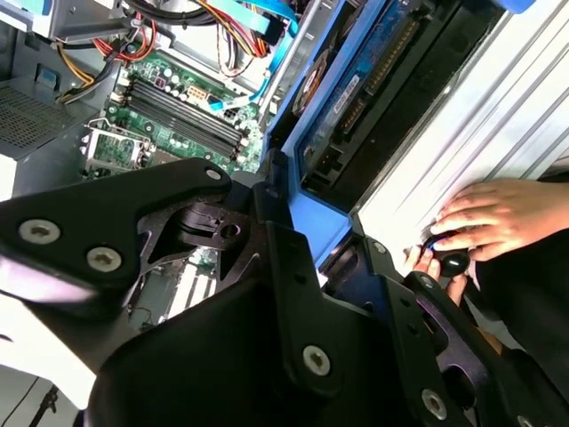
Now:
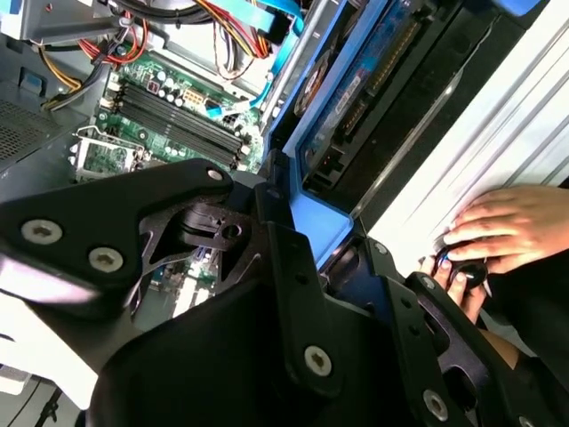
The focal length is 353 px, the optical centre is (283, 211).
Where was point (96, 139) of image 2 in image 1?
[106, 130]
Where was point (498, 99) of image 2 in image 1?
[479, 97]
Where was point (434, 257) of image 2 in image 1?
[420, 246]
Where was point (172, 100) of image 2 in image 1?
[177, 95]
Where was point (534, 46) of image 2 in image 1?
[511, 49]
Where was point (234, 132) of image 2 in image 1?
[234, 125]
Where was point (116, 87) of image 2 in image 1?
[126, 82]
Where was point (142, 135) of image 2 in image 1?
[149, 128]
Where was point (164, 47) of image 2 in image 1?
[171, 46]
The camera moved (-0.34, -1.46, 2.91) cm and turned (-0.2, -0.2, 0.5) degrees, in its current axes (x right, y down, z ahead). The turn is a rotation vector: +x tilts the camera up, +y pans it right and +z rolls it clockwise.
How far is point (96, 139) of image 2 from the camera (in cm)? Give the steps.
Same point in image 1: (106, 130)
Lens distortion: small
With the camera's turn undone = (106, 130) rotated by (0.2, 0.2, -0.5) degrees = (107, 130)
Shift in x = 107 − 96 = 11 px
Pixels from centre = 107 − 283 = -176 px
Depth = (focal length × move right − pixels from centre × move ahead) / shift = (353 × (-0.34) − (-176) × 2.91) / 11 = (-120.02 − (-512.16)) / 11 = 392.14 / 11 = 35.6 cm
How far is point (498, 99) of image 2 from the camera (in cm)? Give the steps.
Same point in image 1: (479, 97)
Lens distortion: small
With the camera's turn undone = (479, 97) rotated by (0.2, 0.2, -0.5) degrees = (480, 94)
Shift in x = 480 − 498 = -18 px
Pixels from centre = 480 − 283 = 197 px
Depth = (focal length × move right − pixels from centre × move ahead) / shift = (353 × (-0.34) − 197 × 2.91) / (-18) = (-120.02 − 573.27) / (-18) = -693.29 / (-18) = 38.5 cm
